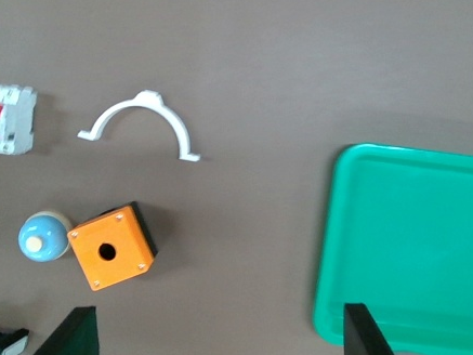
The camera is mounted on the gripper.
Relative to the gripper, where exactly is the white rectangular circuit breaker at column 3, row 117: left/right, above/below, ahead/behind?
0.262 metres left, then 0.071 metres up, then 0.318 metres forward
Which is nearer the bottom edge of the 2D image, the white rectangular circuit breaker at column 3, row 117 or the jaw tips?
the jaw tips
